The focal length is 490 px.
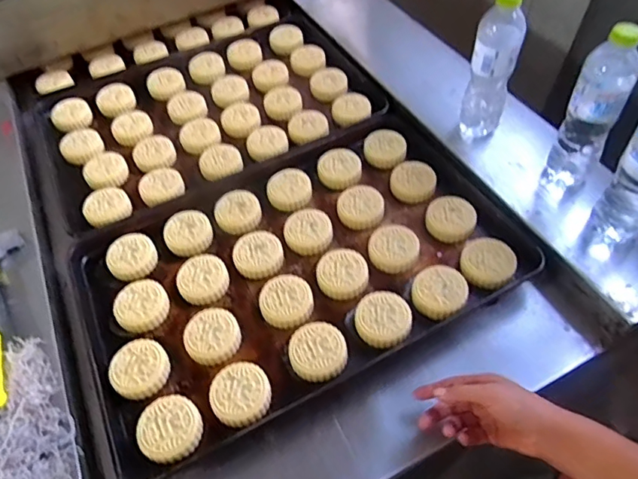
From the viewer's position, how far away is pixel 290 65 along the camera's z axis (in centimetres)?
101.3

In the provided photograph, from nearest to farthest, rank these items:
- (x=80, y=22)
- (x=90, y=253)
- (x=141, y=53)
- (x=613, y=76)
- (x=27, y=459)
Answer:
(x=27, y=459), (x=613, y=76), (x=90, y=253), (x=80, y=22), (x=141, y=53)

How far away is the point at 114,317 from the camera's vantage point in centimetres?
67.8

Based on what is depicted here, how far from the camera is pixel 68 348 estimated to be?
0.68m

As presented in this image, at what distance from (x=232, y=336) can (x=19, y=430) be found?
0.25m

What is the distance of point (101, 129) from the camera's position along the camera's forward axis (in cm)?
95.1

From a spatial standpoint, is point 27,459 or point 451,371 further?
point 451,371

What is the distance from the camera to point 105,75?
3.433 ft

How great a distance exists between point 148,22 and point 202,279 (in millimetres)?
628

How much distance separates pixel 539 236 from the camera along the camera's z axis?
2.241 ft

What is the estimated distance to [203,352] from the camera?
0.63 meters

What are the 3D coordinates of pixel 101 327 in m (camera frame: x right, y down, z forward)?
(-0.303, 0.122, 0.686)

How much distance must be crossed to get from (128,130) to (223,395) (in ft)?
1.82

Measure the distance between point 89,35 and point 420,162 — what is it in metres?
0.73

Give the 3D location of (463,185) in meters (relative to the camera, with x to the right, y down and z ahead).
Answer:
(0.228, -0.085, 0.776)

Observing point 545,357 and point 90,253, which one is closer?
point 545,357

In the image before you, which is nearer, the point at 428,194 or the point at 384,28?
the point at 428,194

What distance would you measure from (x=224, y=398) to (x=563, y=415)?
1.206ft

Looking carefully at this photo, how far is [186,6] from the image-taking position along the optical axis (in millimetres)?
1052

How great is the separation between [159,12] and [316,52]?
0.34 m

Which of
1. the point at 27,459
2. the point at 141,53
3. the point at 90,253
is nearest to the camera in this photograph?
the point at 27,459

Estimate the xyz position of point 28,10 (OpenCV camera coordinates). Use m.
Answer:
(-0.541, -0.427, 0.918)

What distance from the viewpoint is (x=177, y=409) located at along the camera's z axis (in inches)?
22.96
